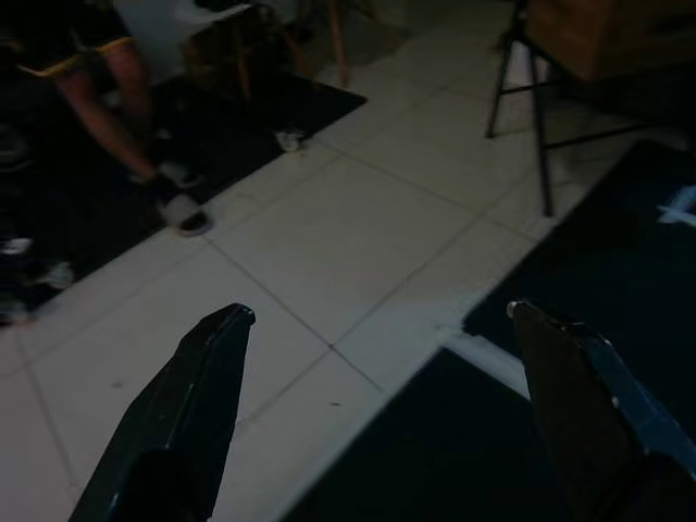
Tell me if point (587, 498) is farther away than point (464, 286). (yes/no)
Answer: No.
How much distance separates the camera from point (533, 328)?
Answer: 0.100 metres.
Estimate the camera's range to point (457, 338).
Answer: 0.950 metres.
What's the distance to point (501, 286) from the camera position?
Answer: 1.021 metres.
